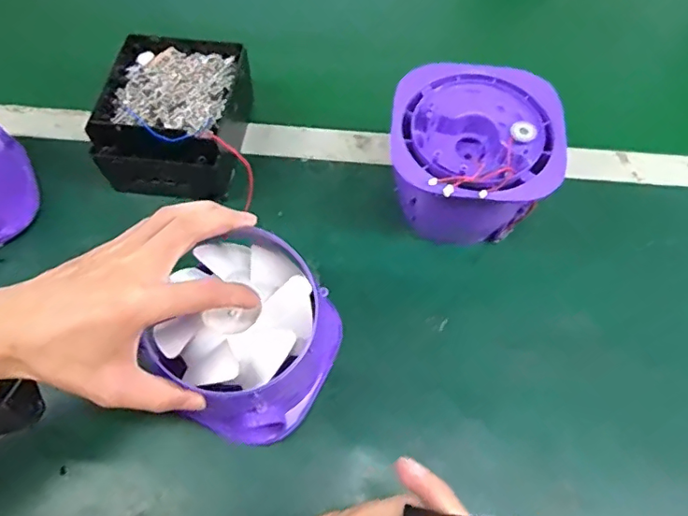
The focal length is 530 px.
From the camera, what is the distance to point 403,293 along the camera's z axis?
47.7cm

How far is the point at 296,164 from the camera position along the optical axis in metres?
0.53

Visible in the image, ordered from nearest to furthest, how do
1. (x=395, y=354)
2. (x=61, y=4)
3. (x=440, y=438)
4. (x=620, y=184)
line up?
(x=440, y=438) < (x=395, y=354) < (x=620, y=184) < (x=61, y=4)

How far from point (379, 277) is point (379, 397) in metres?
0.11

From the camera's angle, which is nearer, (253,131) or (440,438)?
(440,438)

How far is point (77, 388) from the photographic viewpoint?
0.30m

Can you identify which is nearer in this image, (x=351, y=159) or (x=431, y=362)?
(x=431, y=362)

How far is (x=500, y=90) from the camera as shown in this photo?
45.1 cm

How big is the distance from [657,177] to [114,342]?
50.6 cm

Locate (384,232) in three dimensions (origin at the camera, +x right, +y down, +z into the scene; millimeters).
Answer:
(39, -25, 501)

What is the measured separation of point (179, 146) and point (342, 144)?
0.545ft

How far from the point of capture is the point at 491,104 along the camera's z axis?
445mm

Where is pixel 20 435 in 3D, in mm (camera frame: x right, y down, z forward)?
(-250, 137, 406)

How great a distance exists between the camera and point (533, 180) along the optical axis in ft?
1.34

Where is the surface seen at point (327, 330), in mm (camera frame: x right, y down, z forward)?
(-14, 60, 436)

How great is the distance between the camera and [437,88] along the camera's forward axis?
447mm

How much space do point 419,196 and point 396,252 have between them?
6.9 centimetres

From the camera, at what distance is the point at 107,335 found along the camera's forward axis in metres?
0.29

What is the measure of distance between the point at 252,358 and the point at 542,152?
0.28 metres

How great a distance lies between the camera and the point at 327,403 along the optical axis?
1.446 ft

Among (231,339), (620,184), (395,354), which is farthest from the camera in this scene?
(620,184)

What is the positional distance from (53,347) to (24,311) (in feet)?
0.10

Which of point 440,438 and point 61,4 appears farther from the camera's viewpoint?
point 61,4
